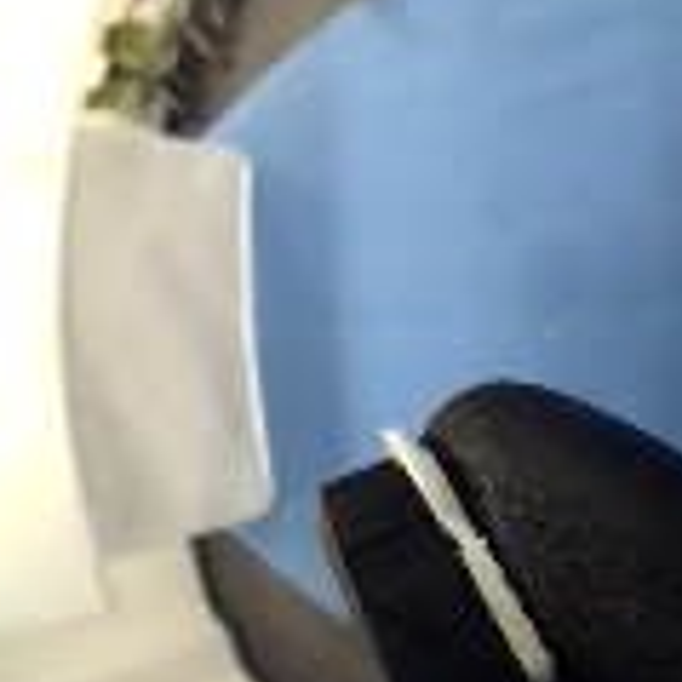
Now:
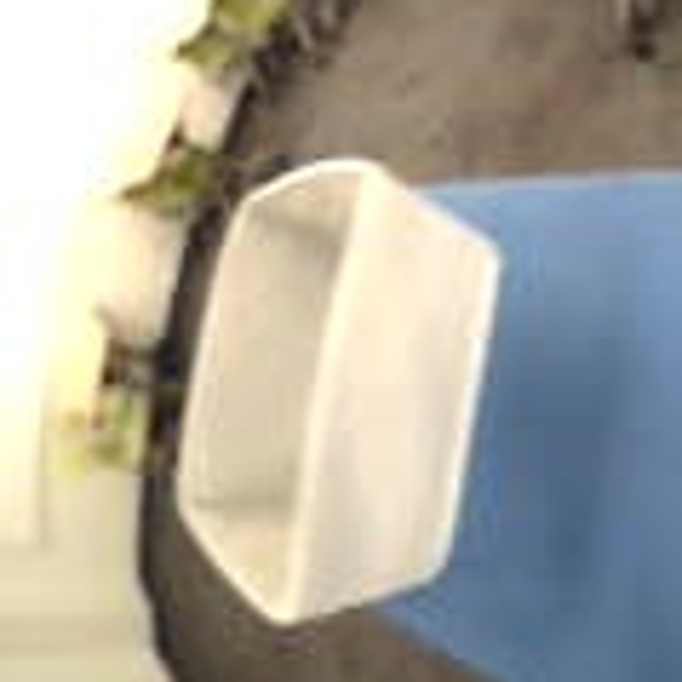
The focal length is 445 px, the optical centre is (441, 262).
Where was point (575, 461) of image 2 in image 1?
[343, 361]
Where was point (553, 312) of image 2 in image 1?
[304, 204]
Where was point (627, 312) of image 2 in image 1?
[358, 173]
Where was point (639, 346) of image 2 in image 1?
[372, 206]
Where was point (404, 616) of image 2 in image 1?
[273, 571]
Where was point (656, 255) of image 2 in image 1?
[376, 98]
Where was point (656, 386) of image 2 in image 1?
[394, 246]
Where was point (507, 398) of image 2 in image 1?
[284, 311]
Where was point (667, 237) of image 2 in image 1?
[385, 74]
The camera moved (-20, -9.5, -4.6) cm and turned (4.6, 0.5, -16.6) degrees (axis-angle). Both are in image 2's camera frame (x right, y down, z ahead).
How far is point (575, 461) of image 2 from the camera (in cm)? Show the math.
Match in image 1: (343, 361)
Lens distortion: too large to triangulate
Depth by eye ≈ 33.8 cm
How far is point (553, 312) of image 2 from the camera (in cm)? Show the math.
Match in image 1: (304, 204)
Lens distortion: small
With the camera's turn undone = (304, 204) rotated by (-4.6, -0.5, 16.6) degrees = (318, 203)
Disparity in x = 318 − 553 = -235 px
Pixels from centre = 318 − 441 = -123 px
Depth = (focal length × move right − pixels from centre × move ahead) / disparity = (445 × (-20) − (-123) × (-4.6)) / (-235) = (-8900 − 565.8) / (-235) = -9465.8 / (-235) = 40.3 cm
